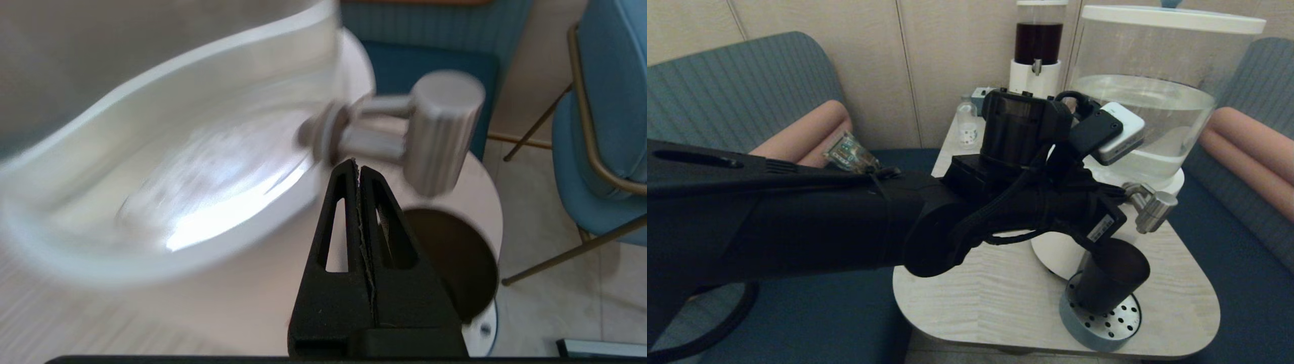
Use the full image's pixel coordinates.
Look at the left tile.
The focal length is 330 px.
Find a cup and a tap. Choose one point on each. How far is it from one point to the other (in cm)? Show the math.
Cup: at (455, 263), depth: about 21.6 cm
Tap: at (440, 132), depth: about 11.9 cm
Difference in the image plane: about 8.4 cm
Depth difference = 21.6 - 11.9 = 9.7 cm
Total distance = sqrt(difference in the image plane^2 + depth difference^2) = sqrt(8.4^2 + 9.7^2) = 12.8 cm
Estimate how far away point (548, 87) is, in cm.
112.8
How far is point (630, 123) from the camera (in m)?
0.52
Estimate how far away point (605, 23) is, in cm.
57.7
